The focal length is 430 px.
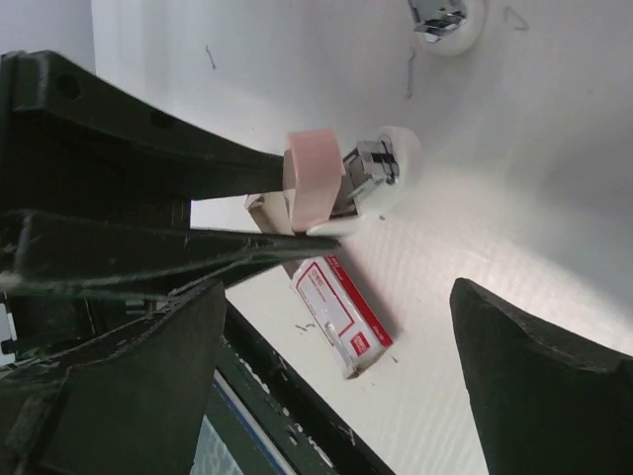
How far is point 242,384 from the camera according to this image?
0.381 m

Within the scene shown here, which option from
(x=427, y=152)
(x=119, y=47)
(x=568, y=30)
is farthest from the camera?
(x=119, y=47)

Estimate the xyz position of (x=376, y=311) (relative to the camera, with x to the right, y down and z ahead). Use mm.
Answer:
(33, 40, 231)

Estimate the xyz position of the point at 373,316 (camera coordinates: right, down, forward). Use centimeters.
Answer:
(3.1, 4.2, 22.5)

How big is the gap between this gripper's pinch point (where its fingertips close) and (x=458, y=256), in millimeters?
65

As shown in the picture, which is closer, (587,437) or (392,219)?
(587,437)

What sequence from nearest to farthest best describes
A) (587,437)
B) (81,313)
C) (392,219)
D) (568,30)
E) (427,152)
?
1. (587,437)
2. (568,30)
3. (427,152)
4. (392,219)
5. (81,313)

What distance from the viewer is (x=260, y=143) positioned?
0.974 ft

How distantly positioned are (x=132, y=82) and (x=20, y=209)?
40.9 centimetres

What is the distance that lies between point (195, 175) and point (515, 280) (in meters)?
0.140

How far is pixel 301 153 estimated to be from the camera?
14.3cm

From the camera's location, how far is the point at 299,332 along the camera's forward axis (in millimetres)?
296

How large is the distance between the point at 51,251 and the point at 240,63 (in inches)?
8.42

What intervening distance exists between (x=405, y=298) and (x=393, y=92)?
100 millimetres

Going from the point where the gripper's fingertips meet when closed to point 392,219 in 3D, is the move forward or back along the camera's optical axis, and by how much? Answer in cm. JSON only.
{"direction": "forward", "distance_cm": 6.1}

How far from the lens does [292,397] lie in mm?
322

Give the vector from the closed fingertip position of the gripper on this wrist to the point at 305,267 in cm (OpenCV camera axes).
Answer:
(-1.4, 0.0, 9.8)

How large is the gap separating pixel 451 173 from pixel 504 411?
10.6cm

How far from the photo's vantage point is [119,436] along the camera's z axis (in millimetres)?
80

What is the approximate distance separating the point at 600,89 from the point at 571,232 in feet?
0.157

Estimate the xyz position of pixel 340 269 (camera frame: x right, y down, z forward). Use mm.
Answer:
(14, 18, 239)

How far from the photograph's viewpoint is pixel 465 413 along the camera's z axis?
0.193 metres

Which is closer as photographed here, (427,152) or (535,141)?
(535,141)

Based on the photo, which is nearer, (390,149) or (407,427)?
(390,149)

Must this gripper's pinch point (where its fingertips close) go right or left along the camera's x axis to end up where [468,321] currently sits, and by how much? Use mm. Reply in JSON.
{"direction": "right", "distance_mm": 39}

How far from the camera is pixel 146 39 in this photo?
0.434 metres

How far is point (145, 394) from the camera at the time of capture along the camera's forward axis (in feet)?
0.296
